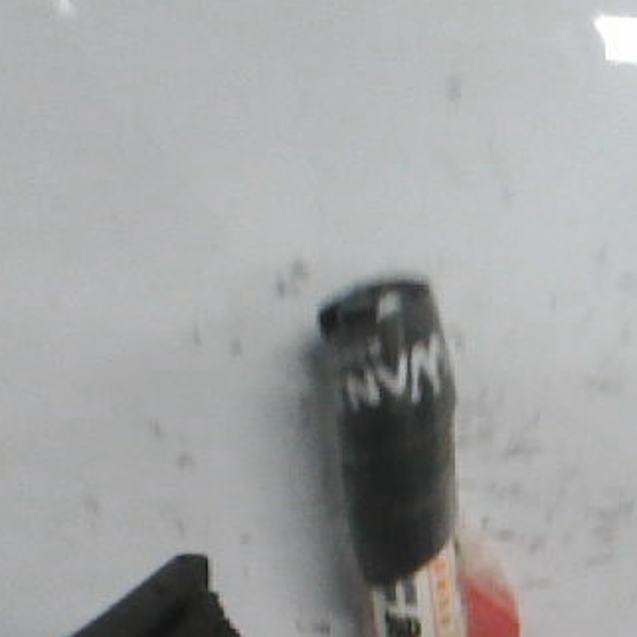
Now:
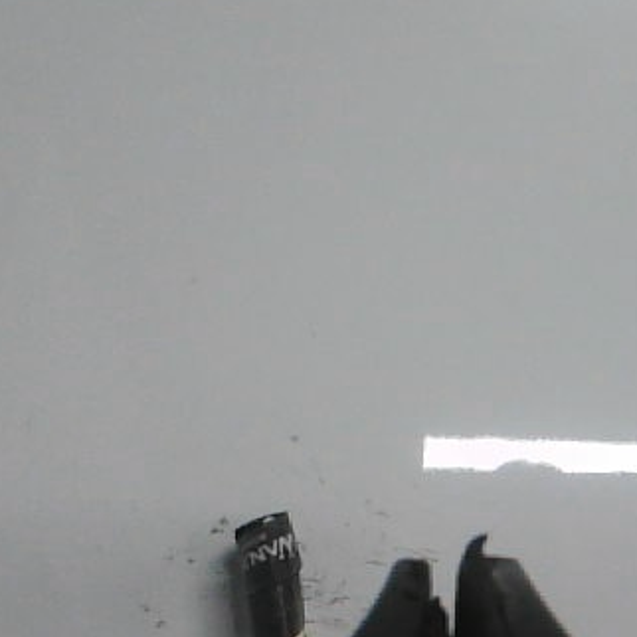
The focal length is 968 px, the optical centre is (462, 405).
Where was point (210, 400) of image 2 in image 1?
[271, 3]
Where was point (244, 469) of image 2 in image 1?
[345, 173]
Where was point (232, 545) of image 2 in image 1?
[314, 329]
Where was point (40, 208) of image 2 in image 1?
out of view
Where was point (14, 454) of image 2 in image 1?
out of view
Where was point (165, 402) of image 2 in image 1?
[170, 1]
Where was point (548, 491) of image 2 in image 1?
out of view
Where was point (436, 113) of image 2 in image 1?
out of view
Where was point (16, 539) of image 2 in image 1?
out of view
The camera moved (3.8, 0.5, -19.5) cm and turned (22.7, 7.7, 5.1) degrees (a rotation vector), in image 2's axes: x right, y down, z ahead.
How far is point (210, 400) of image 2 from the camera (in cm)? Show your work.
Match in image 1: (271, 3)
Lens distortion: small
With the camera's turn undone = (271, 3) rotated by (-22.7, -7.7, -5.1) degrees = (133, 424)
Parallax in x = 133 − 210 = -77 px
Pixels from centre = 133 − 462 = -329 px
Depth = (focal length × move right − pixels from centre × move ahead) ÷ parallax = (968 × 3.8 − (-329) × (-19.5)) ÷ (-77) = (3678.4 − 6415.5) ÷ (-77) = -2737.1 ÷ (-77) = 35.5 cm
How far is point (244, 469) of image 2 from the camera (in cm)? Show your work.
Match in image 1: (345, 173)
Lens distortion: small
With the camera's turn undone = (345, 173) rotated by (-22.7, -7.7, -5.1) degrees = (208, 579)
Parallax in y = 579 − 469 = 110 px
Pixels from centre = 579 − 405 = 174 px
Depth = (focal length × move down − pixels from centre × move ahead) ÷ parallax = (968 × 0.5 − 174 × (-19.5)) ÷ 110 = (484 − (-3393)) ÷ 110 = 3877 ÷ 110 = 35.2 cm
